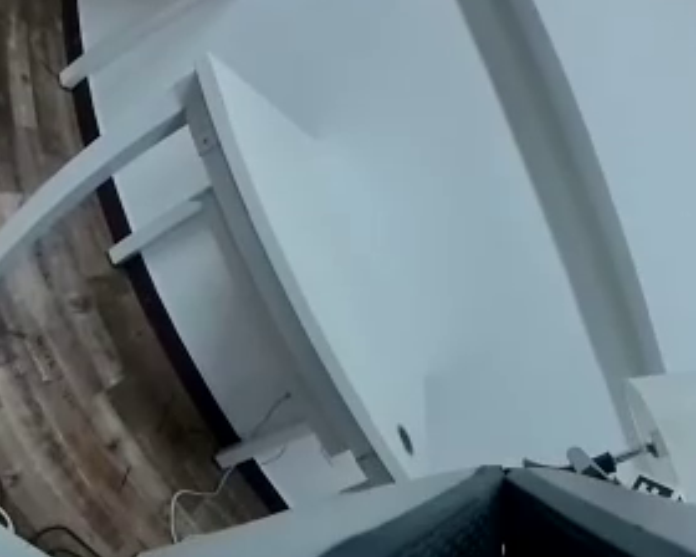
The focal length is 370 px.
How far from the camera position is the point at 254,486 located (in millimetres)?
1280

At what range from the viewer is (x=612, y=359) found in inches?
38.86

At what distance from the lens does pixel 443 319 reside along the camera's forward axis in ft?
3.545

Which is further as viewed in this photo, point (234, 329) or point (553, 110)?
point (234, 329)

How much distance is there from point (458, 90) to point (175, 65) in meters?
0.890

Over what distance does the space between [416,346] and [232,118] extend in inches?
31.28

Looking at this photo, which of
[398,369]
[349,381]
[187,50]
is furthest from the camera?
[187,50]

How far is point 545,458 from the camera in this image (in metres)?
1.076

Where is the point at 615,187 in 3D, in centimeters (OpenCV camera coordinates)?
(69.2, -25.8, 81.5)

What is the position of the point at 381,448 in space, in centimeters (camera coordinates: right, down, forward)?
(4.0, 26.2, 56.1)

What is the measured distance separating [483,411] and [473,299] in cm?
37.0

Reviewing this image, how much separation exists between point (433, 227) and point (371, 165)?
25.1 centimetres

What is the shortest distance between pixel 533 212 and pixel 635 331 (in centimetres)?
52.3

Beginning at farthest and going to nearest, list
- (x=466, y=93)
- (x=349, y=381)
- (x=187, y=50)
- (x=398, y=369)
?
(x=187, y=50), (x=466, y=93), (x=398, y=369), (x=349, y=381)

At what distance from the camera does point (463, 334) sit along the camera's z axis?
1075mm

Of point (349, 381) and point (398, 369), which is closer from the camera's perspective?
point (349, 381)

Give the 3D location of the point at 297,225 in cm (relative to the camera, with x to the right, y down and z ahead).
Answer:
(-8.5, -8.7, 64.7)

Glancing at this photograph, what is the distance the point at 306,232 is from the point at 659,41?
44.26 inches

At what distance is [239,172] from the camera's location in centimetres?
54.0

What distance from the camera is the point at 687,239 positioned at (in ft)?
2.579

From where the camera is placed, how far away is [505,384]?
106.9cm

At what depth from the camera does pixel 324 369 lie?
561 millimetres
